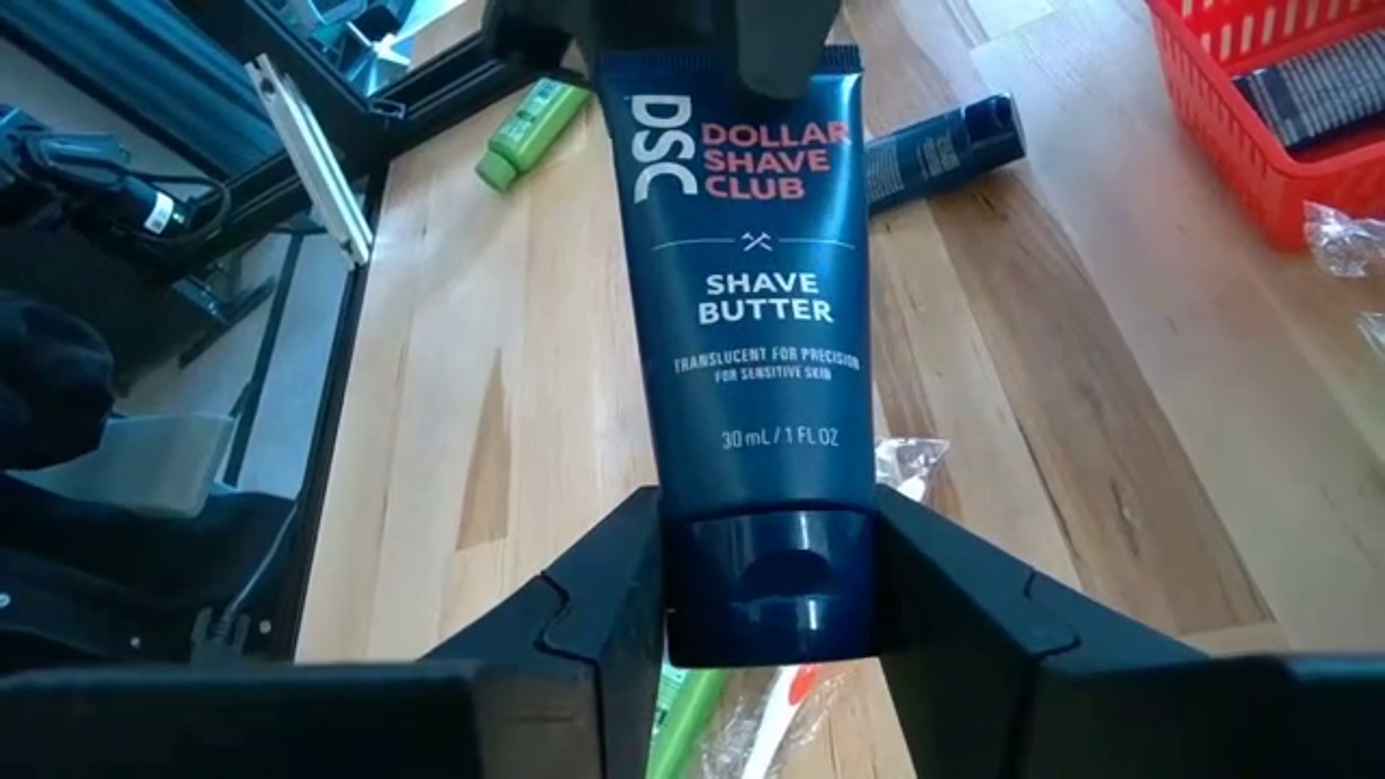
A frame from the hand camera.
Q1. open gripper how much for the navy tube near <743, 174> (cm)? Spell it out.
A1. Three centimetres

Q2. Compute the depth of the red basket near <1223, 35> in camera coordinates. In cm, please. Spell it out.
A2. Twenty-six centimetres

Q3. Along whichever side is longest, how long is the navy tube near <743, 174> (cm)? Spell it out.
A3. Eight centimetres

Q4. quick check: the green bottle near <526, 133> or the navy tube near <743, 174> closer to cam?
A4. The navy tube

